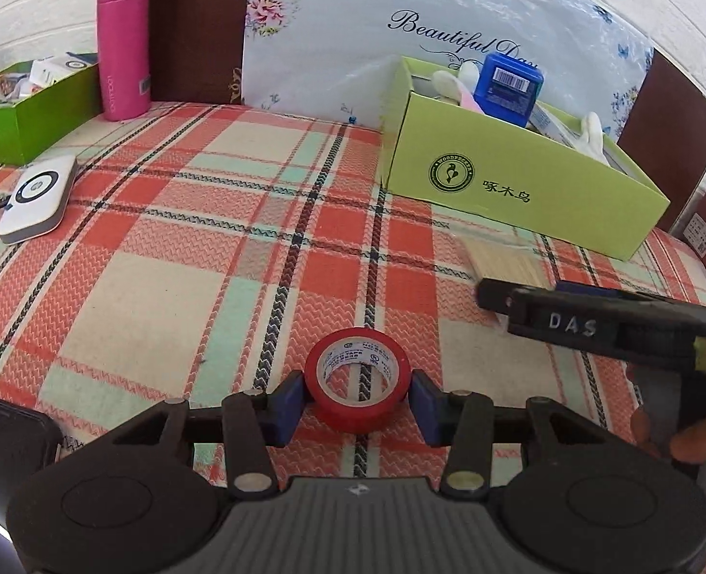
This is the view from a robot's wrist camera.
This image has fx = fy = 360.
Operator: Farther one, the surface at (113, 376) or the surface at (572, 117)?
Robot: The surface at (572, 117).
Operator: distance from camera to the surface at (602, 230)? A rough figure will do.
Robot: About 28 centimeters.
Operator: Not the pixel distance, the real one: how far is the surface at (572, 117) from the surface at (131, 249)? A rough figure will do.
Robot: About 47 centimeters.
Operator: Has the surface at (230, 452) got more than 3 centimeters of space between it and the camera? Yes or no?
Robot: Yes.
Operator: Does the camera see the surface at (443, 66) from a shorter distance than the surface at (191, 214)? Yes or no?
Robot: No.
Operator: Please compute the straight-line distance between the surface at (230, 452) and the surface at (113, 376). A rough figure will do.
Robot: About 12 centimeters.
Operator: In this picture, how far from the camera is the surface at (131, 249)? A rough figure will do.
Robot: About 20 centimeters.
